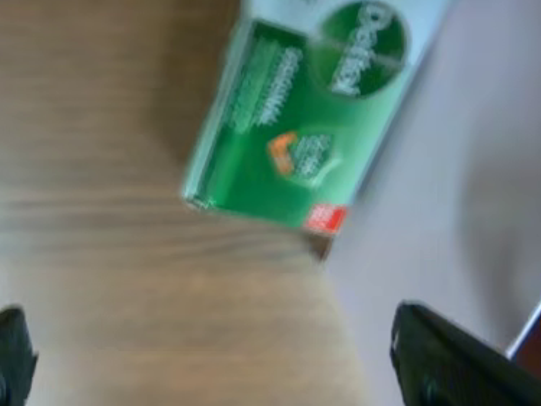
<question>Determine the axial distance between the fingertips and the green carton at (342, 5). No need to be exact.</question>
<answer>Roughly 6 centimeters ahead of the tips.</answer>
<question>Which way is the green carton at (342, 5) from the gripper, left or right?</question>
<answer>That's right.</answer>
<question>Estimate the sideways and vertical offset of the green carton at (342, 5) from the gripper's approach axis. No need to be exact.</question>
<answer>Move 3 centimeters to the right and 6 centimeters up.</answer>
